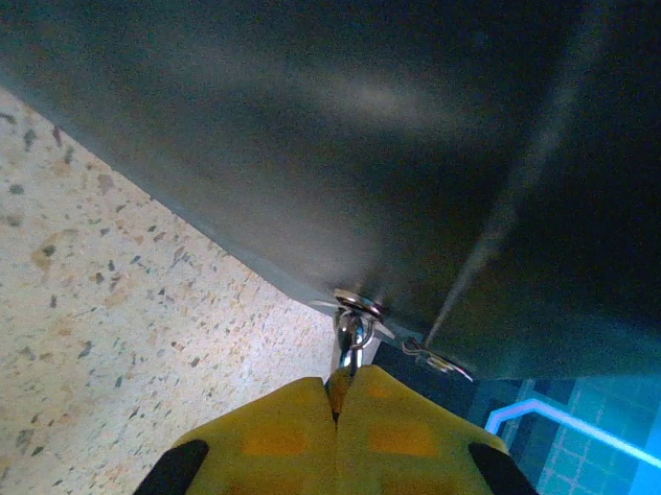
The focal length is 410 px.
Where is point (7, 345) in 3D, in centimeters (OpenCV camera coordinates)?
(-5.2, 1.6, 6.5)

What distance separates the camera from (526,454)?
2.025ft

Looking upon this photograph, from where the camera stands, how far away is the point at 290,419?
7.0cm

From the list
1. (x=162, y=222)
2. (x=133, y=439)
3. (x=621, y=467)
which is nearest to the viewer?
(x=162, y=222)

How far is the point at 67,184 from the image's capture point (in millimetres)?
64

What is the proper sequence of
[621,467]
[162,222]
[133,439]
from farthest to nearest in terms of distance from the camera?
[621,467]
[133,439]
[162,222]

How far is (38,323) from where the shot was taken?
0.225 feet

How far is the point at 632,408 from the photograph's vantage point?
0.60 metres

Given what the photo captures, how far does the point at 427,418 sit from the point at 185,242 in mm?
66

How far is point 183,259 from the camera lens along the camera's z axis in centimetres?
9.9

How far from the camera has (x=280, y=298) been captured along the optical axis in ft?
0.56

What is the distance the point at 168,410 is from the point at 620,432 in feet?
2.35

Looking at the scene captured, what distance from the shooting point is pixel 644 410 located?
601mm

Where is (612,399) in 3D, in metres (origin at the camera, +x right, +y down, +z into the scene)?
(0.429, 0.231, 0.612)

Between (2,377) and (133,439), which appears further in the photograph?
(133,439)

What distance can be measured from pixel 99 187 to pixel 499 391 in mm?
699

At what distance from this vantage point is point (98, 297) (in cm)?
7.9

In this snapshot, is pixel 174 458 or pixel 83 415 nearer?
pixel 174 458

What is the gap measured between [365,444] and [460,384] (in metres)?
0.67

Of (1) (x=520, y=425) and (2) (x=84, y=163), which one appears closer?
(2) (x=84, y=163)

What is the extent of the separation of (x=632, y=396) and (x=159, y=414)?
728mm

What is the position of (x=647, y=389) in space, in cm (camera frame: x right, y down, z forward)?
(47.9, 21.4, 60.8)
